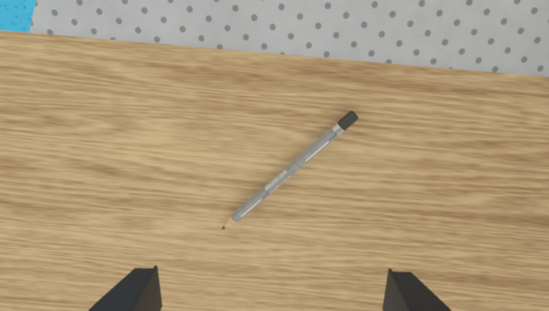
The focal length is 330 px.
Operator: left or right for point (153, 74)
Robot: Left.
Operator: You're looking through the wrist camera. How would you move to aim straight at point (493, 64)? Write numbers in words.
Robot: Thirteen centimetres right / seven centimetres up.
Operator: to reach the pencil the gripper should move how much each direction in its frame
Write numbers in words.
Robot: One centimetre right / zero centimetres up / eleven centimetres forward.
Operator: Estimate depth: point (493, 64). Write numbers in words.
Robot: Twenty centimetres.
Operator: how much distance between gripper fingers and point (424, 229)
Write numbers in words.
Robot: Sixteen centimetres.
